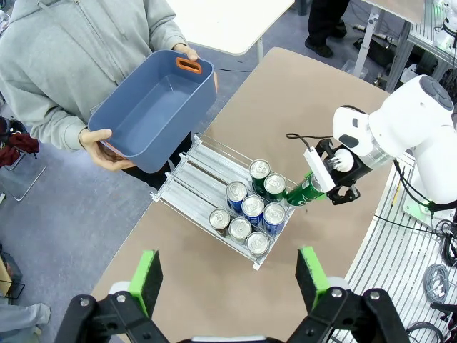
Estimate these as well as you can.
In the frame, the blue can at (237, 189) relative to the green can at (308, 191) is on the left.
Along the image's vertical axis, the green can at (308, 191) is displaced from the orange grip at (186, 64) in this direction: down.
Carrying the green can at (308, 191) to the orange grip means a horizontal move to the left in the frame.
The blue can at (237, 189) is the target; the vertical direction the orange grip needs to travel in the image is down.
